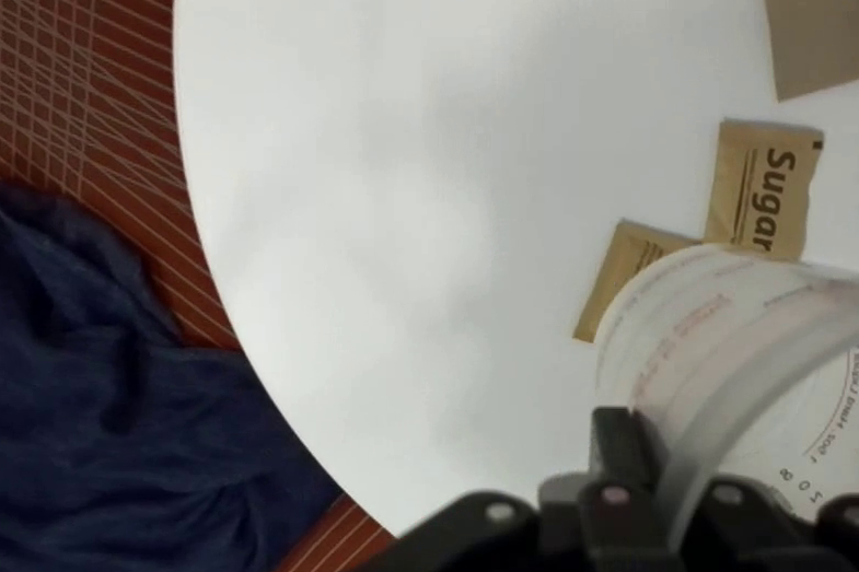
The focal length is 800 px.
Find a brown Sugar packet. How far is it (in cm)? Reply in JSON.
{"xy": [767, 152], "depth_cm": 36.4}
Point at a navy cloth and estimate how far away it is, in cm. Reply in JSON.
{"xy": [9, 428], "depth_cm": 68.8}
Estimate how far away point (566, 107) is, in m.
0.365
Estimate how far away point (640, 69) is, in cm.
35.6
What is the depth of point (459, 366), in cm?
42.0
